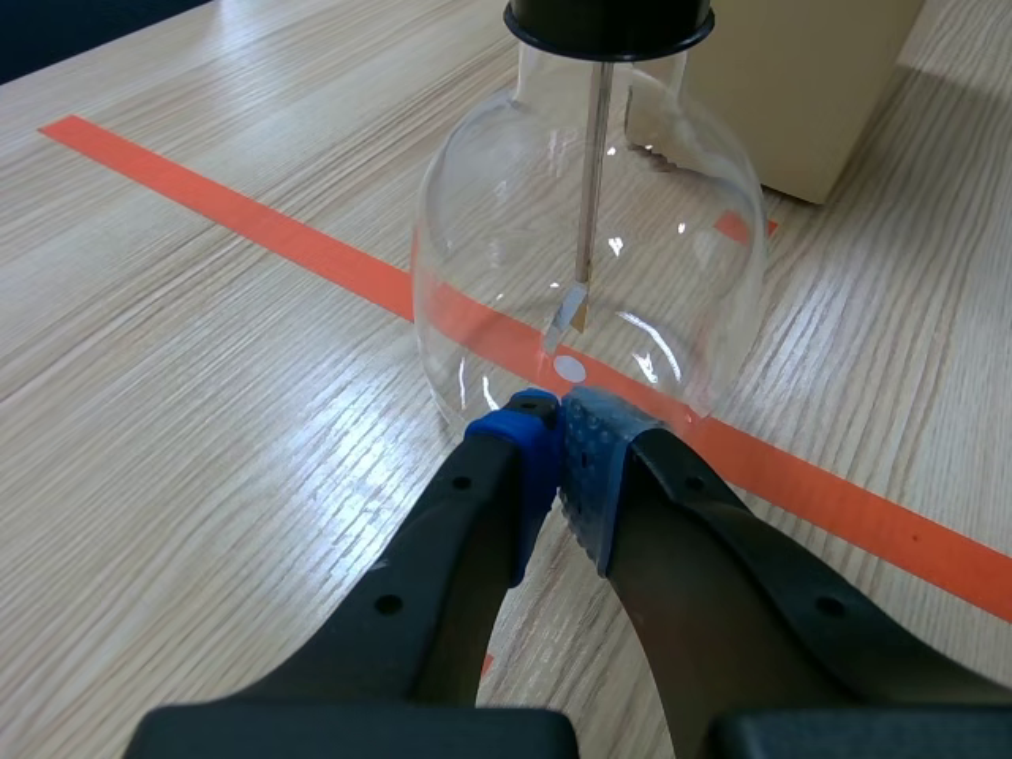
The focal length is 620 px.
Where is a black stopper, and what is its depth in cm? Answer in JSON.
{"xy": [592, 30], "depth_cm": 10.8}
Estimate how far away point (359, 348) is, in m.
0.22
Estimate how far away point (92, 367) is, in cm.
21.4
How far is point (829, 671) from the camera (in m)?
0.07
